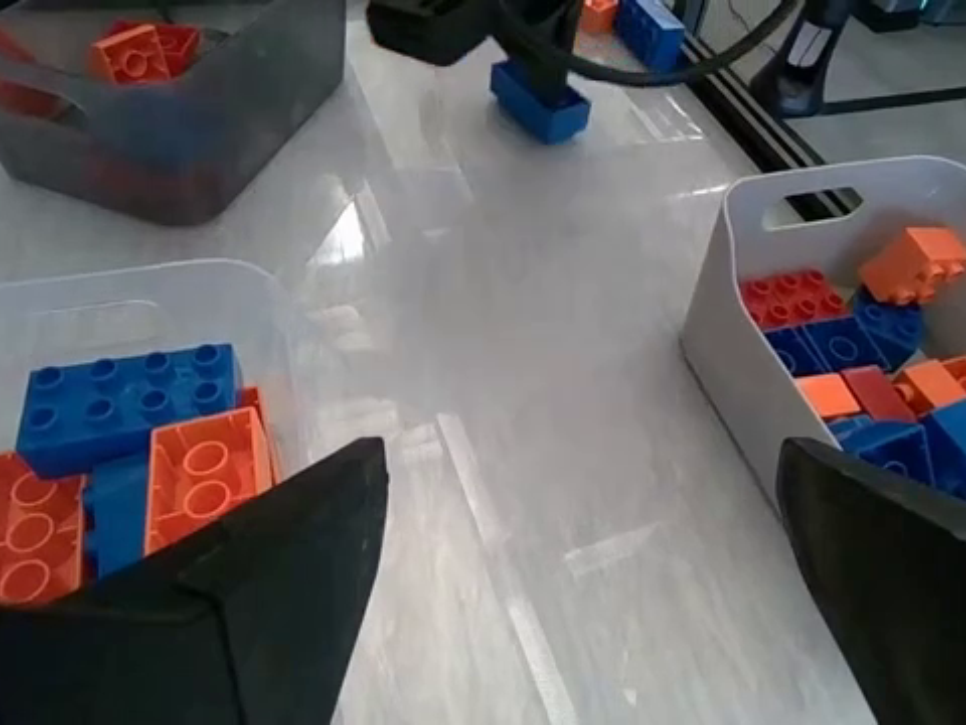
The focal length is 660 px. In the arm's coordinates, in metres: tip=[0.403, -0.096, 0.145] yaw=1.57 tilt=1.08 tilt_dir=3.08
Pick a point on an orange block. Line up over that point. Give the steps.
Orange block: pixel (25, 530)
Spot straight below the gripper: (501, 702)
Offset right in the picture ≈ -0.156 m
Offset up in the picture ≈ 0.038 m
Picture right, in the arm's axes = (cos(yaw), sin(yaw)) = (cos(1.57), sin(1.57)) = (0.001, 1.000)
Picture up, in the arm's axes = (-sin(yaw), cos(yaw)) = (-1.000, 0.001)
Move = offset right · picture right + offset up · picture up = -0.156 · (0.001, 1.000) + 0.038 · (-1.000, 0.001) = (-0.038, -0.156) m
Target = tip + move = (0.403, -0.096) + (-0.038, -0.156) = (0.365, -0.252) m
Distance to move = √((-0.038)² + (-0.156)²) = 0.161 m
Lined up before moving (within 0.02 m)? 0.161 ≥ 0.02, so no
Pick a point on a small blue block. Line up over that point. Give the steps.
Small blue block: pixel (840, 341)
Spot straight below the gripper: (501, 702)
Offset right in the picture ≈ 0.152 m
Offset up in the picture ≈ 0.150 m
Picture right, in the arm's axes = (cos(yaw), sin(yaw)) = (cos(1.57), sin(1.57)) = (0.001, 1.000)
Picture up, in the arm's axes = (-sin(yaw), cos(yaw)) = (-1.000, 0.001)
Move = offset right · picture right + offset up · picture up = 0.152 · (0.001, 1.000) + 0.150 · (-1.000, 0.001) = (-0.150, 0.152) m
Target = tip + move = (0.403, -0.096) + (-0.150, 0.152) = (0.253, 0.056) m
Distance to move = √((-0.150)² + 0.152²) = 0.214 m
Lined up before moving (within 0.02 m)? 0.214 ≥ 0.02, so no
